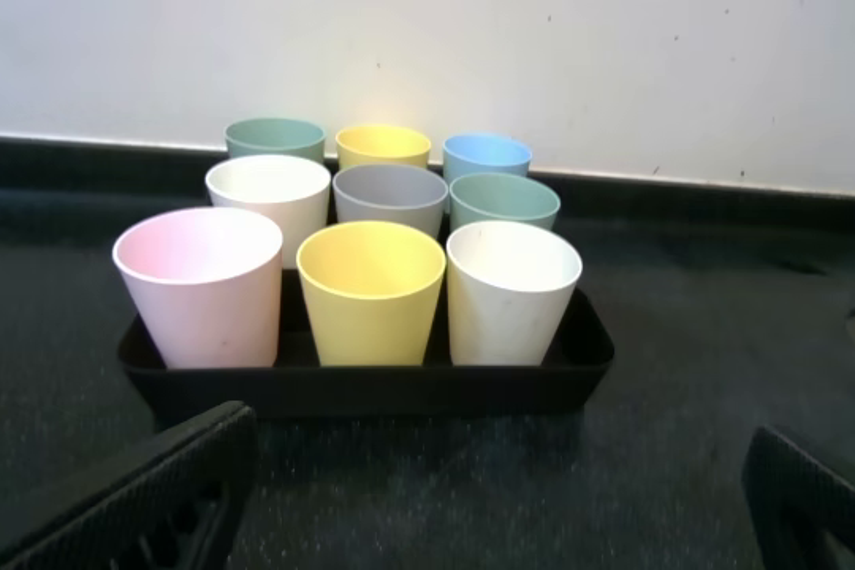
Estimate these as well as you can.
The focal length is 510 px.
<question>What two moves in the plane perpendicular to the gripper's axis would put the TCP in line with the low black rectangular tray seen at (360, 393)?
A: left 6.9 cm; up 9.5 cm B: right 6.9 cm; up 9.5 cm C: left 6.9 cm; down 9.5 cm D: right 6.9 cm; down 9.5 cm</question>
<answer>C: left 6.9 cm; down 9.5 cm</answer>
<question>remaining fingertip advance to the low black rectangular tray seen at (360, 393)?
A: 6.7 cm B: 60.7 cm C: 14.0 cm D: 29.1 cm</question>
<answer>C: 14.0 cm</answer>
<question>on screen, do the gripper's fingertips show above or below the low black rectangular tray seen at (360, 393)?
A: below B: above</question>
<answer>A: below</answer>
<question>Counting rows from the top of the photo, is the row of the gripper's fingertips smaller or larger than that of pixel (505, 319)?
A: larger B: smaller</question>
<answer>A: larger</answer>
